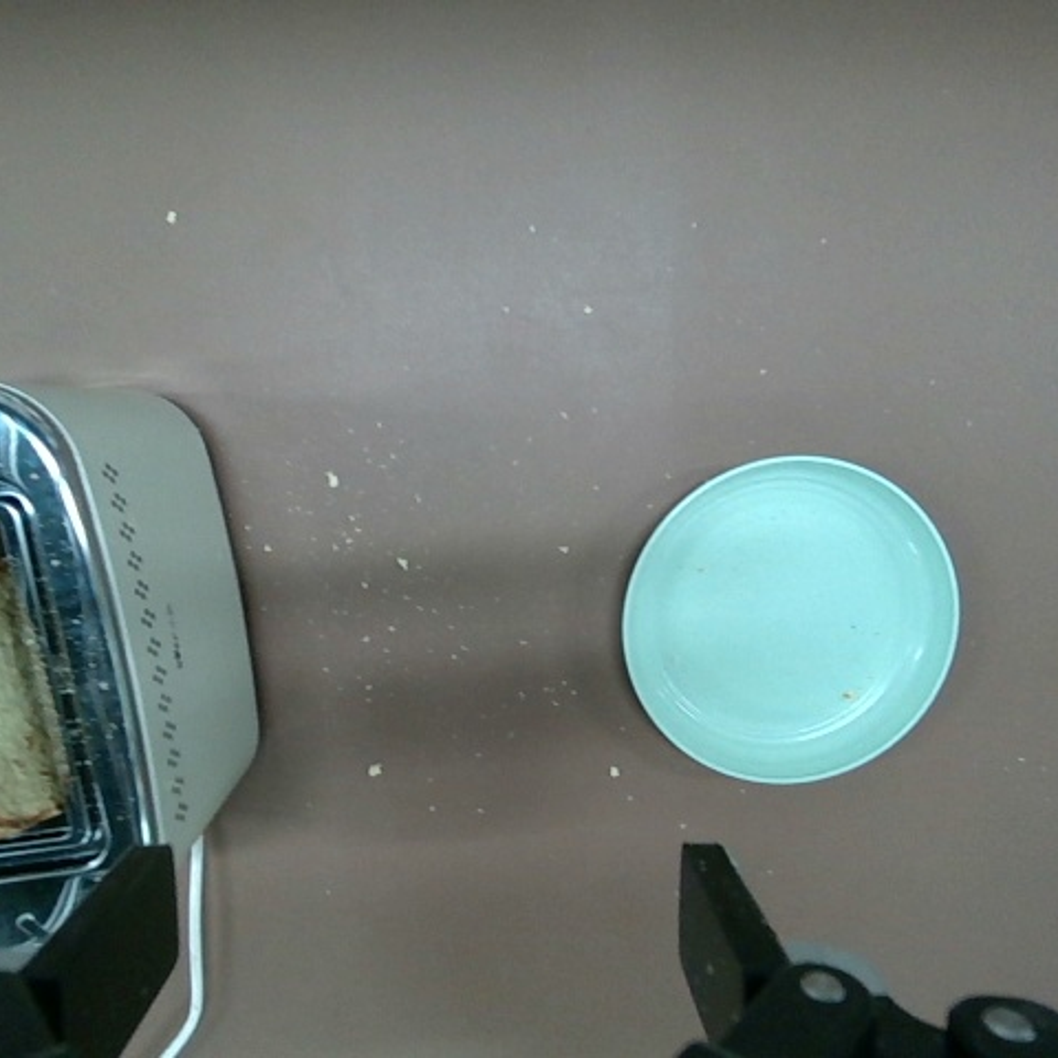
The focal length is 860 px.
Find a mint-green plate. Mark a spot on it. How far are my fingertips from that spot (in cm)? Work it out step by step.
Where the fingertips would meet: pixel (432, 861), depth ≈ 16.4 cm
Mint-green plate: pixel (794, 620), depth ≈ 52.1 cm
Ahead = object depth − fingertip depth = 52.1 − 16.4 = 35.7 cm
Right of the fingertips ≈ 19.9 cm
Down from the fingertips ≈ -1.2 cm
Distance = √(ahead² + right² + down²) = √(35.7² + 19.9² + (-1.2)²) = 40.9 cm
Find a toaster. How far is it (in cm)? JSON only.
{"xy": [148, 598], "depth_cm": 38.2}
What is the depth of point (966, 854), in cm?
54.8
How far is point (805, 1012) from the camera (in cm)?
9.9
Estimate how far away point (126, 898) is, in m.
0.13
